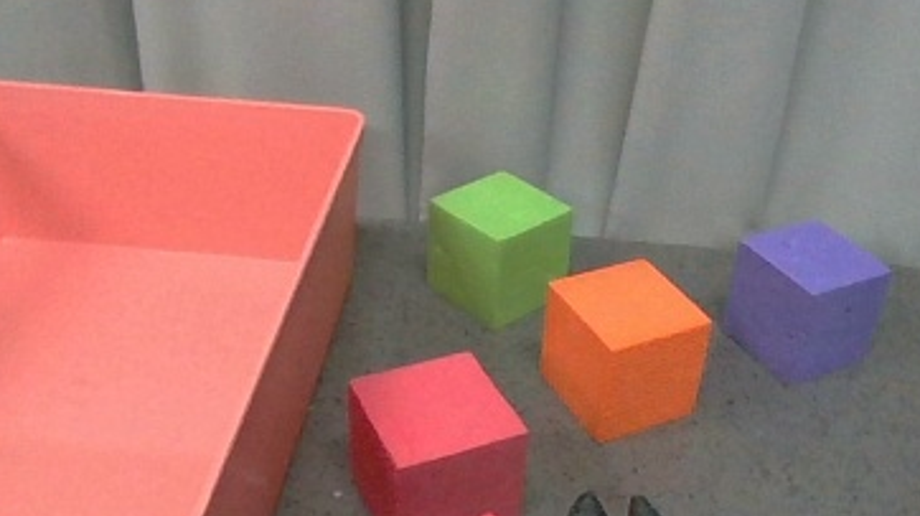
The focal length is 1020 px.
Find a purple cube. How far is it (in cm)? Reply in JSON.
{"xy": [806, 288], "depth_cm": 53.4}
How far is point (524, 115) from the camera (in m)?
0.635
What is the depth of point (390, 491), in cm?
41.8
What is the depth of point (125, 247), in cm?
62.5
